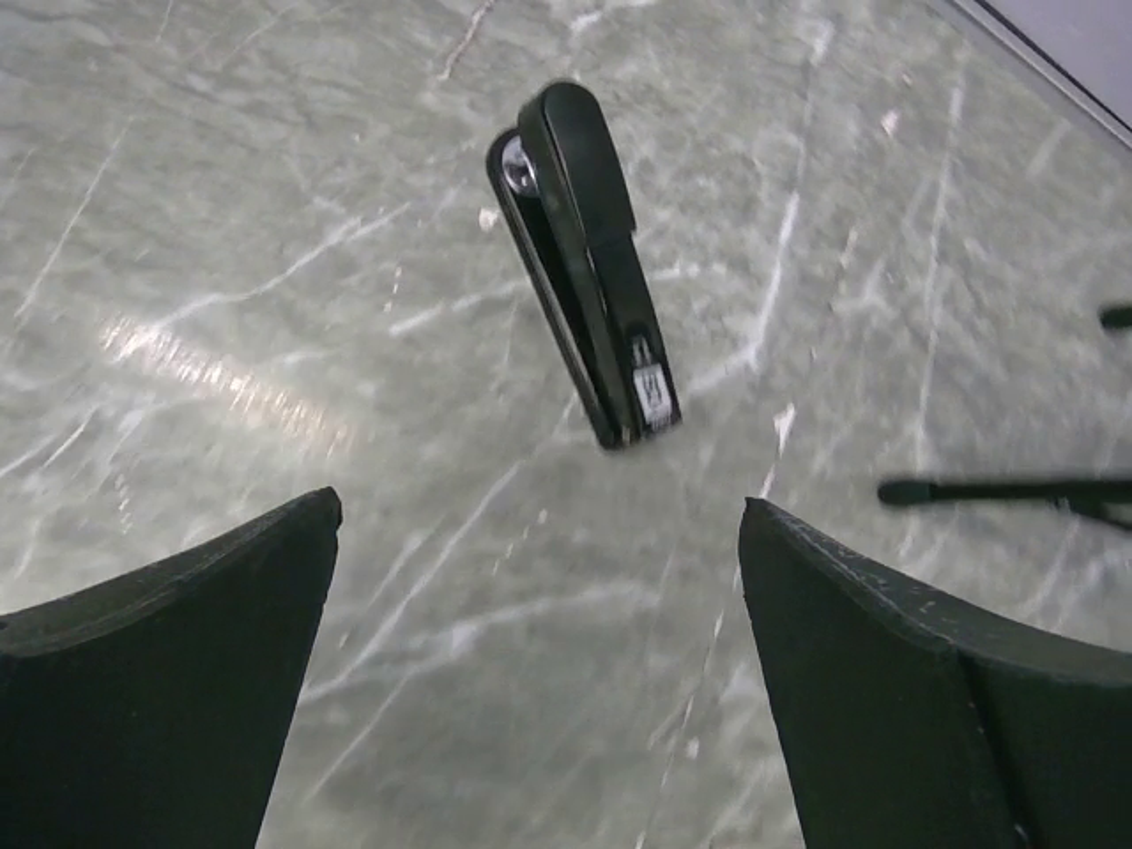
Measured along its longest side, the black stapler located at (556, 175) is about 140 millimeters.
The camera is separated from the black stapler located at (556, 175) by 265 millimeters.
